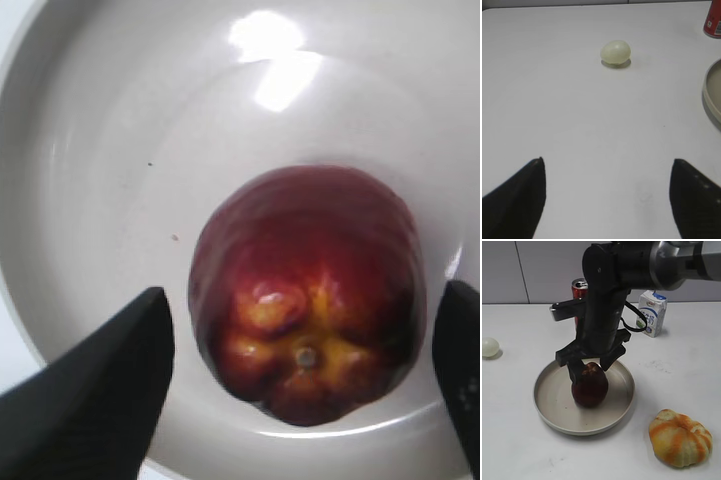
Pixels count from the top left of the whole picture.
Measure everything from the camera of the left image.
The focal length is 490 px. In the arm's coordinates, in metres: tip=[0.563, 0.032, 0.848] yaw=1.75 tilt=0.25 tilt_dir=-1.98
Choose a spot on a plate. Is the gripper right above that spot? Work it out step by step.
Plate: pixel (78, 151)
Going straight down, the gripper lands at: (305, 324)
Offset right in the picture ≈ -0.089 m
Offset up in the picture ≈ 0.033 m
Picture right, in the arm's axes = (cos(yaw), sin(yaw)) = (cos(1.75), sin(1.75)) = (-0.178, 0.984)
Picture up, in the arm's axes = (-sin(yaw), cos(yaw)) = (-0.984, -0.178)
Move = offset right × picture right + offset up × picture up = -0.089 × (-0.178, 0.984) + 0.033 × (-0.984, -0.178) = (-0.017, -0.093) m
Goal = tip + move = (0.563, 0.032) + (-0.017, -0.093) = (0.546, -0.061) m
Distance to move = √((-0.017)² + (-0.093)²) = 0.095 m
Lined up (within 0.02 m)? 0.095 ≥ 0.02, so no
